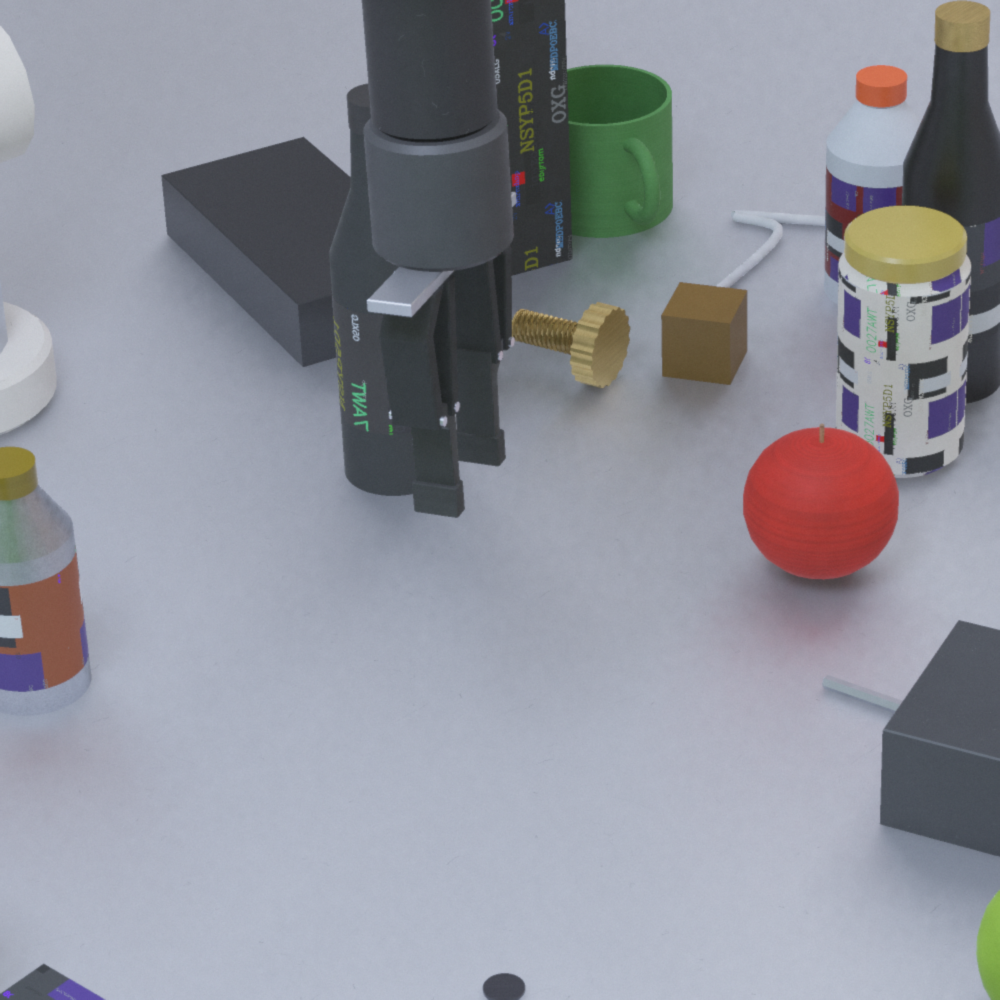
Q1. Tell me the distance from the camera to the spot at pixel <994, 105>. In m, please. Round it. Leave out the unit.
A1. 2.3

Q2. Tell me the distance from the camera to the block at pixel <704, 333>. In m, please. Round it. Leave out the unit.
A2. 2.0

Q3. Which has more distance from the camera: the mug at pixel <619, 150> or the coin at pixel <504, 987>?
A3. mug

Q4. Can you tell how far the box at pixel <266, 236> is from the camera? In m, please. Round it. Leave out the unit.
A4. 2.1

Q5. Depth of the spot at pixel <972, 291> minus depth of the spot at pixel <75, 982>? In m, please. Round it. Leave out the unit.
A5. 0.4

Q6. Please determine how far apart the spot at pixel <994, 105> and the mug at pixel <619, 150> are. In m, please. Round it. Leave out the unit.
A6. 0.3

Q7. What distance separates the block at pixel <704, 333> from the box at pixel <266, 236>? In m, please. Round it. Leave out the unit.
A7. 0.3

